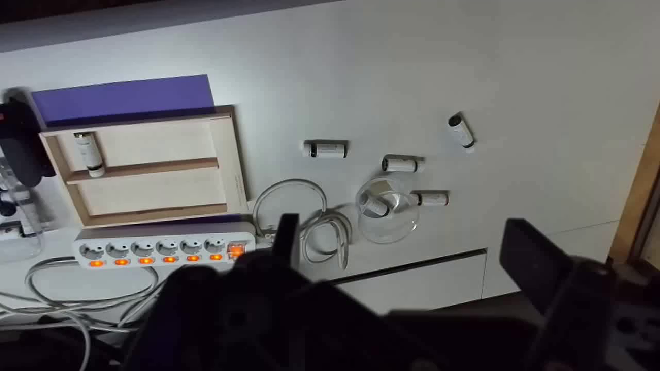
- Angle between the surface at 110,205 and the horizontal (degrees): 0°
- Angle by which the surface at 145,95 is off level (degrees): 0°
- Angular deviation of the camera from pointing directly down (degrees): 31°
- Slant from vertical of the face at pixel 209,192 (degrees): 90°
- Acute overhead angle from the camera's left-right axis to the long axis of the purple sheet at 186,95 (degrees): 3°
